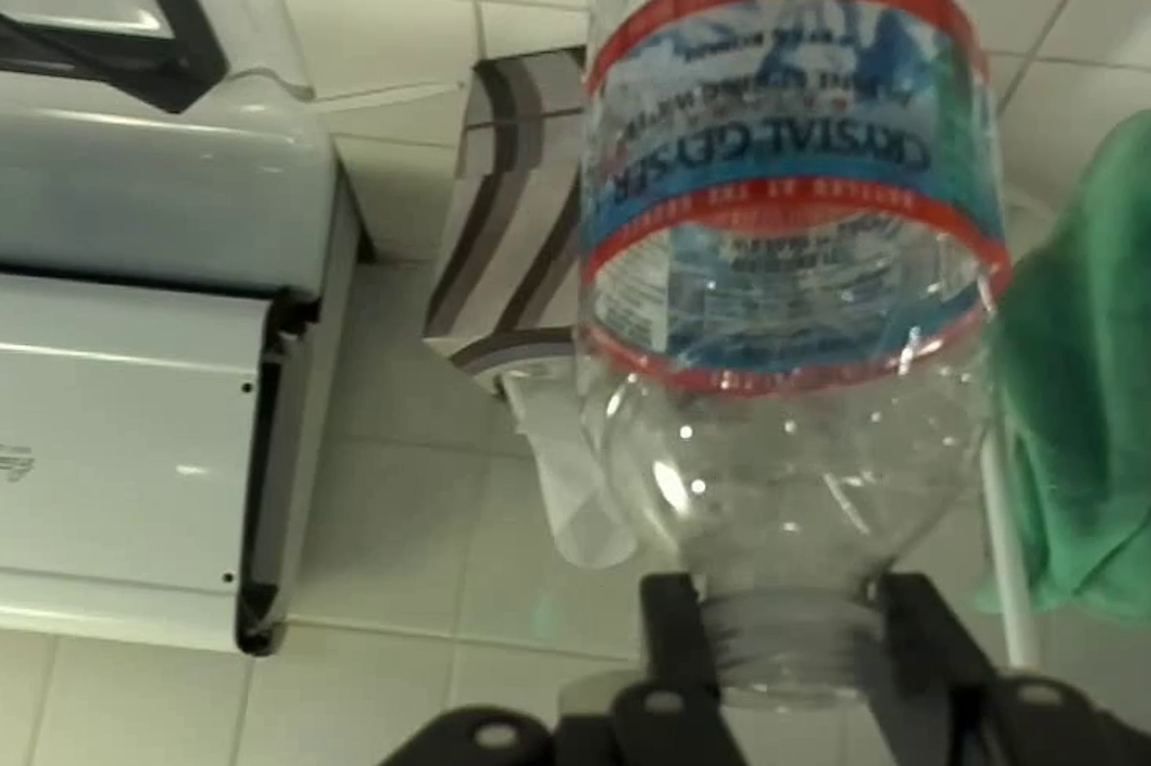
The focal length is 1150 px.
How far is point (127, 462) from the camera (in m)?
0.542
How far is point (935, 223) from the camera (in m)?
0.152
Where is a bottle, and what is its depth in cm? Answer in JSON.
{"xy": [790, 109], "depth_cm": 15.3}
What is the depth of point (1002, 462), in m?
0.343
